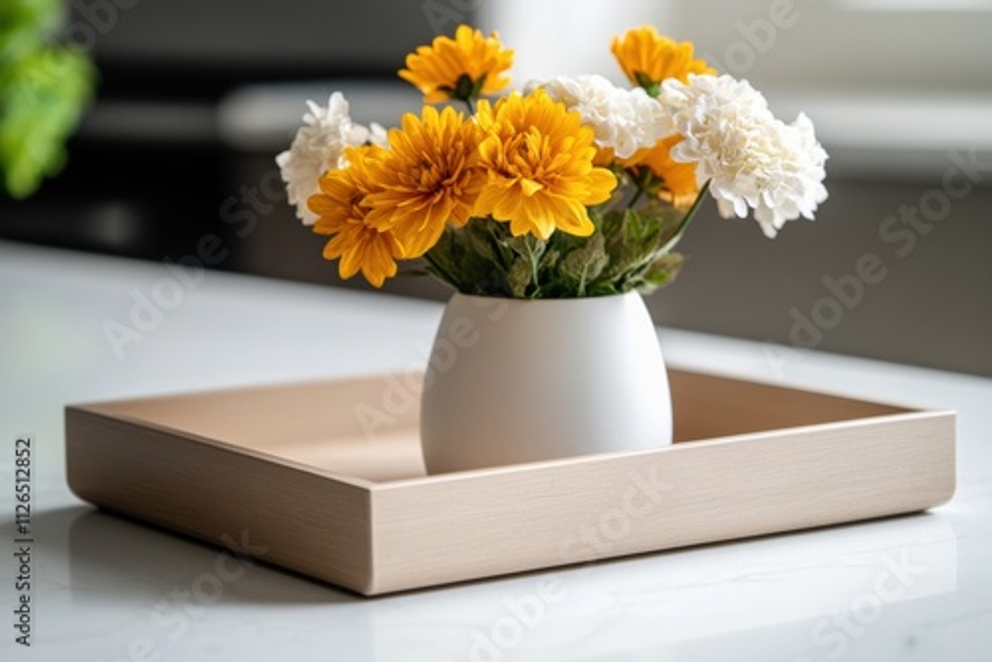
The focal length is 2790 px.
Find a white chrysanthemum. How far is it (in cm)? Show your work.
Pixel: (746, 149)
Edges: (669, 80), (814, 211)
Apparent size = √((814 − 669)² + (211 − 80)²) = 195 px
Real size ≈ 8.7 cm
Depth = focal length × real size / apparent size = 2790 × 8.7 / 195 = 124.5 cm
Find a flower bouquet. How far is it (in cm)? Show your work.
Pixel: (544, 228)
Edges: (342, 276), (806, 117)
Apparent size = √((806 − 342)² + (276 − 117)²) = 490 px
Real size ≈ 22.3 cm
Depth = focal length × real size / apparent size = 2790 × 22.3 / 490 = 127.0 cm
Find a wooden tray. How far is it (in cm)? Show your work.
Pixel: (512, 514)
Edges: (72, 484), (953, 472)
Apparent size = √((953 − 72)² + (484 − 472)²) = 881 px
Real size ≈ 39.9 cm
Depth = focal length × real size / apparent size = 2790 × 39.9 / 881 = 126.4 cm
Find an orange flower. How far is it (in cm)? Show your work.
Pixel: (540, 167)
Edges: (504, 98), (576, 234)
Apparent size = √((576 − 504)² + (234 − 98)²) = 154 px
Real size ≈ 6.7 cm
Depth = focal length × real size / apparent size = 2790 × 6.7 / 154 = 121.4 cm
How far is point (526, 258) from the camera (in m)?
1.257
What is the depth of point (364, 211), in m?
1.244
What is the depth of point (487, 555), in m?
1.198
